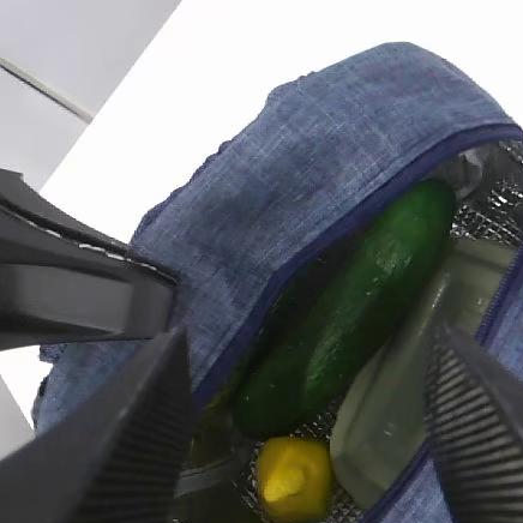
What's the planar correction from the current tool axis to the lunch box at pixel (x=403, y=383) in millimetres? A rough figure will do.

Right 39 millimeters / down 65 millimeters

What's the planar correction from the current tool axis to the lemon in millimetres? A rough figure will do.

Left 6 millimeters / down 107 millimeters

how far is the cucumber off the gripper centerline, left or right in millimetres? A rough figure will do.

Right 16 millimeters

